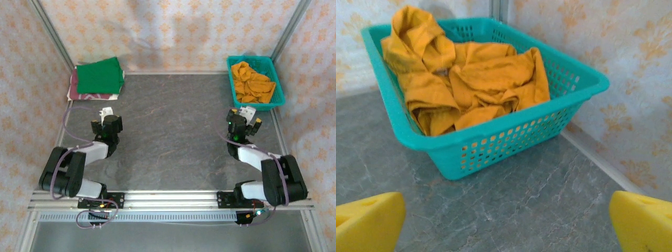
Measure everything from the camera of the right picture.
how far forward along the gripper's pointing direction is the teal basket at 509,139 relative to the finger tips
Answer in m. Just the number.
0.14

